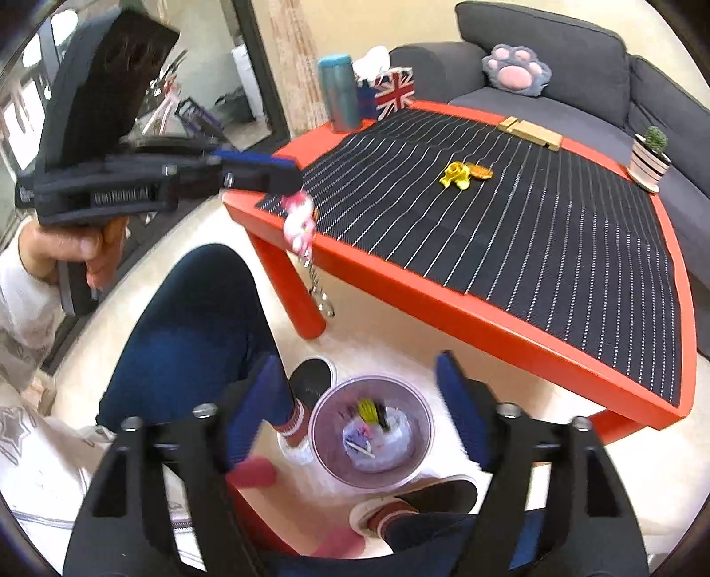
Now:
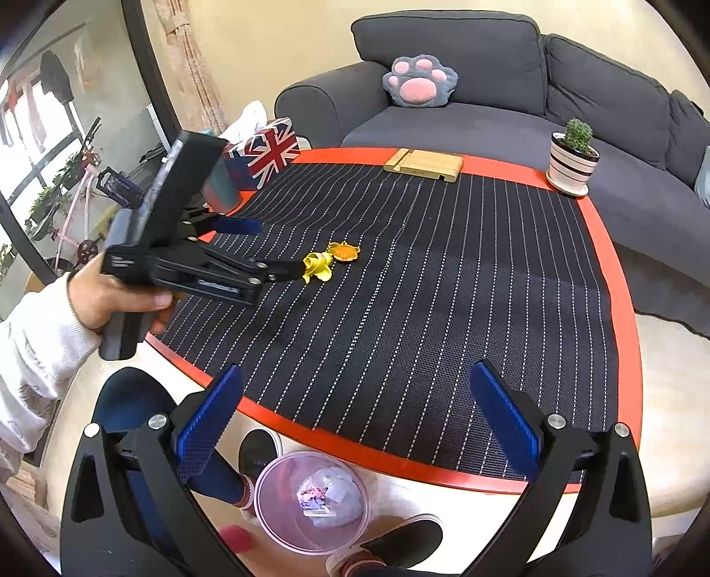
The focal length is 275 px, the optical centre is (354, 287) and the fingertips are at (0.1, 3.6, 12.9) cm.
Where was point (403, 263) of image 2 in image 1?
[526, 191]
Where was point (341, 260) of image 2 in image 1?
[477, 176]
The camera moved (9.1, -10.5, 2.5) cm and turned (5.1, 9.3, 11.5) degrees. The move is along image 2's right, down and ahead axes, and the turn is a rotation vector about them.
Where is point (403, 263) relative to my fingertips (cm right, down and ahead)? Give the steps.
In image 1: (526, 191)
Lens distortion: too large to triangulate
Estimated depth ≈ 30.6 cm
Right of the camera = (x - centre x) * depth / focal length = (403 - 354) * 30.6 / 275 = 5.5 cm
Down from the camera = (y - centre y) * depth / focal length = (263 - 287) * 30.6 / 275 = -2.7 cm
Offset = (right, down, depth) - fingertips = (5.5, -2.7, 30.6) - (0.1, 3.6, 12.9) = (5.4, -6.3, 17.7) cm
Would the fingertips close on that exact spot? no
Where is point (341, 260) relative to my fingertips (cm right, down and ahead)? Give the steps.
In image 1: (477, 176)
Lens distortion: too large to triangulate
Estimated depth ≈ 31.2 cm
Right of the camera = (x - centre x) * depth / focal length = (341 - 354) * 31.2 / 275 = -1.5 cm
Down from the camera = (y - centre y) * depth / focal length = (260 - 287) * 31.2 / 275 = -3.1 cm
Offset = (right, down, depth) - fingertips = (-1.5, -3.1, 31.2) - (0.1, 3.6, 12.9) = (-1.6, -6.7, 18.3) cm
Would the fingertips close on that exact spot? no
